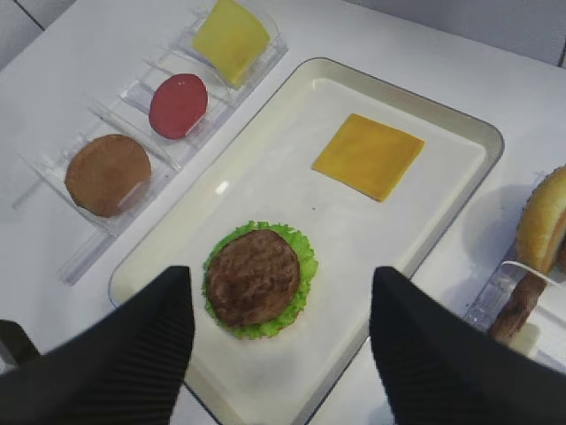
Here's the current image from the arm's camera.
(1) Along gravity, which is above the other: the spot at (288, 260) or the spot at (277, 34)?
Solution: The spot at (288, 260)
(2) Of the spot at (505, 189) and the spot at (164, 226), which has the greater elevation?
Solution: The spot at (164, 226)
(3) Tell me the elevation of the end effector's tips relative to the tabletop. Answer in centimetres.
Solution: Approx. 29.2 centimeters
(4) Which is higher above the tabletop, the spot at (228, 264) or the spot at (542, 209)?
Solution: The spot at (542, 209)
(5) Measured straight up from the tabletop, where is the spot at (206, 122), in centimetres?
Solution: Approx. 0.0 centimeters
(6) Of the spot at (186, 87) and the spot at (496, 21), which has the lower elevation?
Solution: The spot at (496, 21)
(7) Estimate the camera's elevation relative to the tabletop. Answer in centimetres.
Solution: Approx. 40.7 centimeters
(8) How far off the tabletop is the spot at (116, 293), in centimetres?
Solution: Approx. 2.4 centimeters
